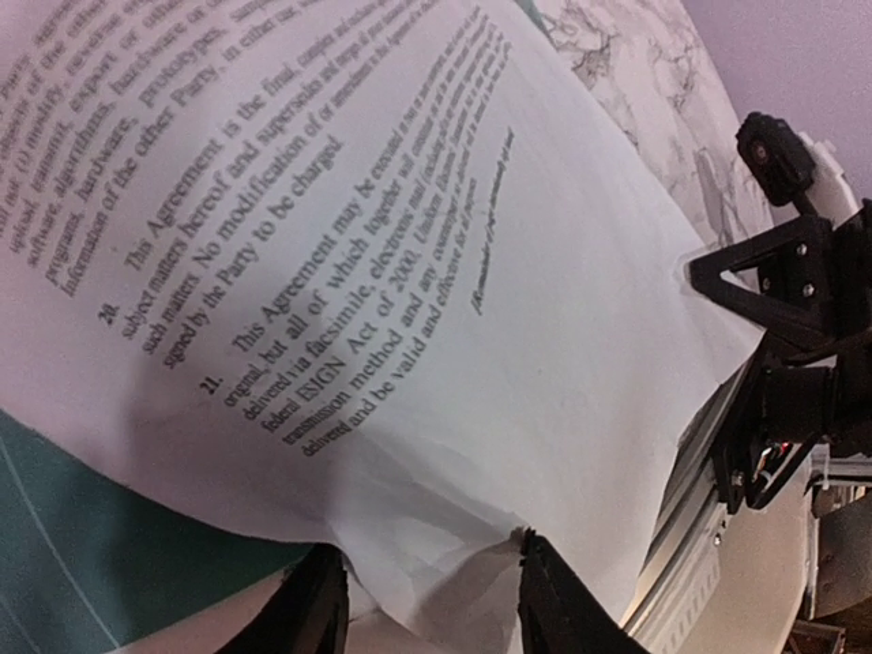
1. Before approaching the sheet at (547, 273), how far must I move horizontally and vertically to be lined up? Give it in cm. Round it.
4 cm right, then 4 cm up
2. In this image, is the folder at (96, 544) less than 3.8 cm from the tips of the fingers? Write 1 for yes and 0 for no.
0
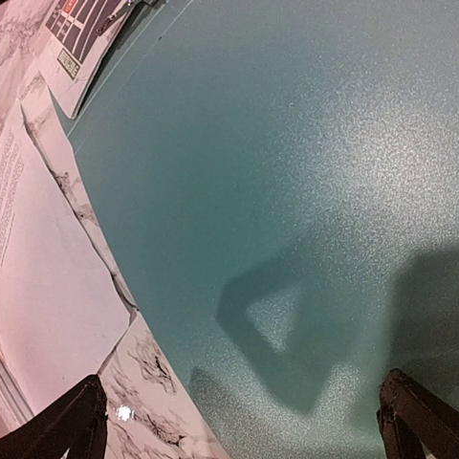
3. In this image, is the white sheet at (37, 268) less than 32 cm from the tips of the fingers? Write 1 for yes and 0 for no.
1
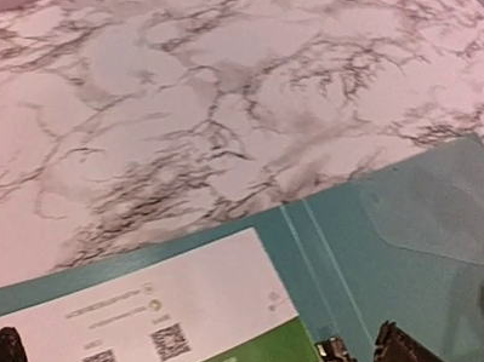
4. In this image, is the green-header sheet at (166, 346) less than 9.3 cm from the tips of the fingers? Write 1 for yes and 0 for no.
0
